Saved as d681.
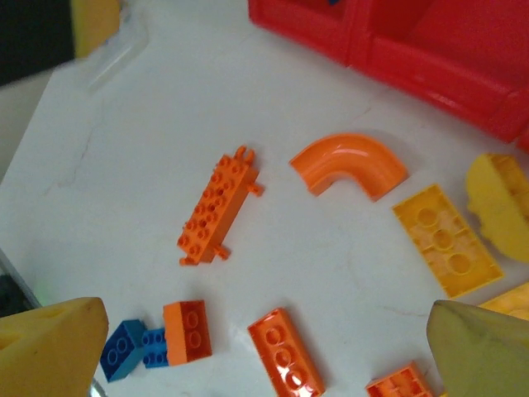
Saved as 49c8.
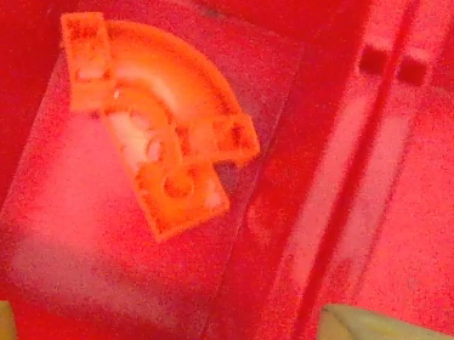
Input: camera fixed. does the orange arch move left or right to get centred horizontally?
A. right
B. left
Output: A.
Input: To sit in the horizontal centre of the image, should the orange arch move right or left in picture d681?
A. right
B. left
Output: B.
